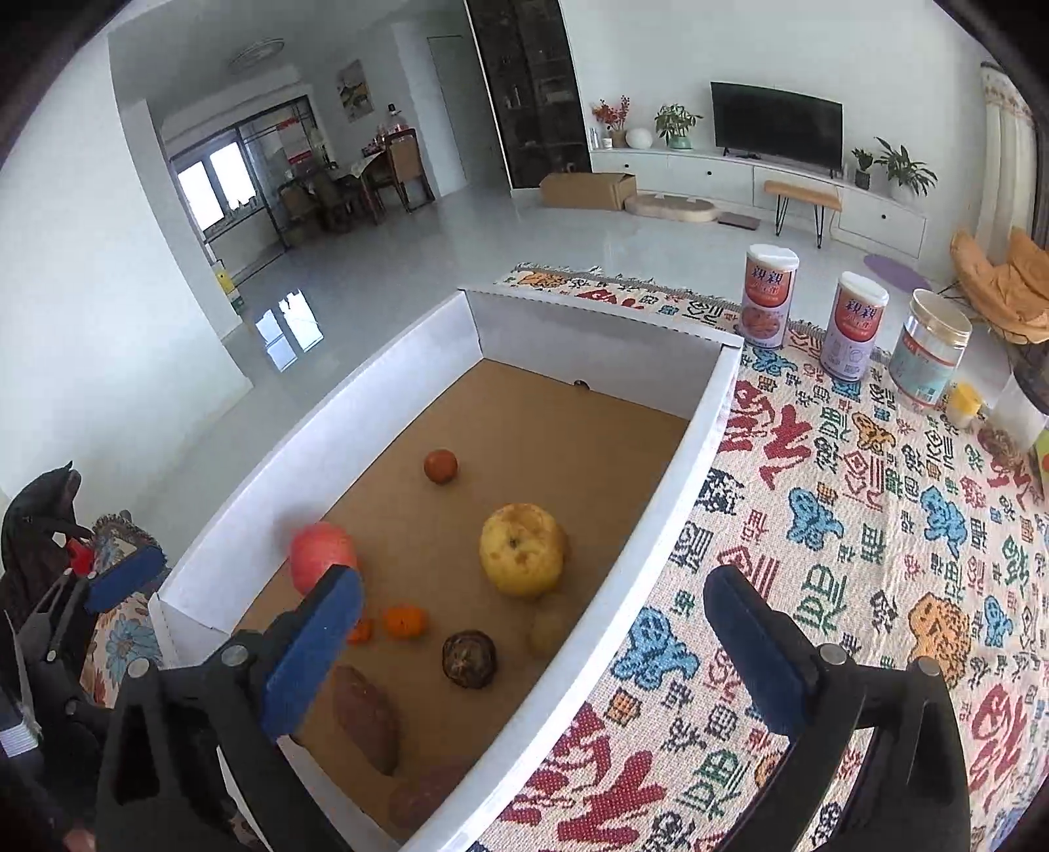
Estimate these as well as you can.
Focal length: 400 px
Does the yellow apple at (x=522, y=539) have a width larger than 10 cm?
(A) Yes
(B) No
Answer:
B
